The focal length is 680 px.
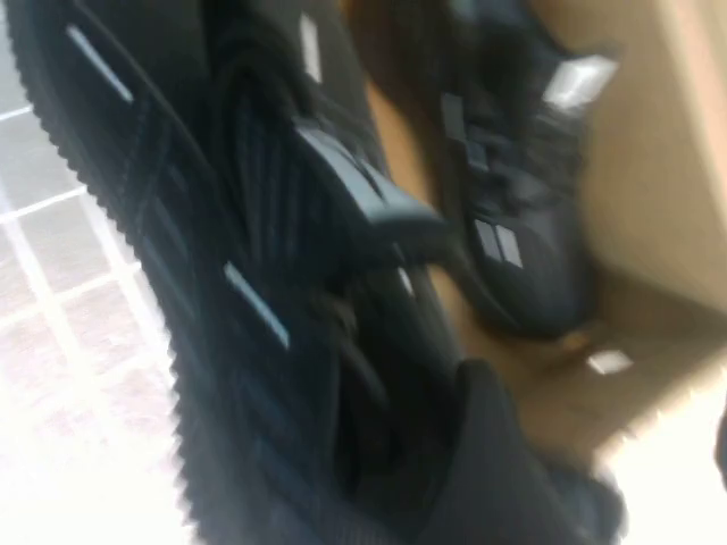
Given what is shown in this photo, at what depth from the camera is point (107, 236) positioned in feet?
1.219

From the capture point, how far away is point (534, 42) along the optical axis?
37.8 centimetres

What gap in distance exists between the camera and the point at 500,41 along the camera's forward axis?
1.264 feet

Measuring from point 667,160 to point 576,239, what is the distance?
69 mm

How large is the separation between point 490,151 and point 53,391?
26.9 centimetres

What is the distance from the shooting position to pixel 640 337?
472 mm

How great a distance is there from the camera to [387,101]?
435 millimetres

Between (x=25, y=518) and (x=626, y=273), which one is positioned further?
(x=626, y=273)

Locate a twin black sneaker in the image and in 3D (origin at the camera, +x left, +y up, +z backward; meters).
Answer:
(511, 216), at (-0.093, 0.038, -0.406)

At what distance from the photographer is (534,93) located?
372 millimetres

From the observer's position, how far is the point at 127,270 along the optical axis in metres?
0.375

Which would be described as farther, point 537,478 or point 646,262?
point 646,262

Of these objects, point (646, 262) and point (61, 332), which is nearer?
point (61, 332)

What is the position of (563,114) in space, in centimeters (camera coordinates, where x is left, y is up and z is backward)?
(-11.6, 9.2, -37.9)

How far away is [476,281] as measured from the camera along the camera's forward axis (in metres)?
0.440

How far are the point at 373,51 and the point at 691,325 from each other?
26.6cm

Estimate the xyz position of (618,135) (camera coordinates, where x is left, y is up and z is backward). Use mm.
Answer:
(-167, 92, -435)

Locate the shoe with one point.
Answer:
(227, 284)

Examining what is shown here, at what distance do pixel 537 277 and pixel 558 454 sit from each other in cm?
11.2
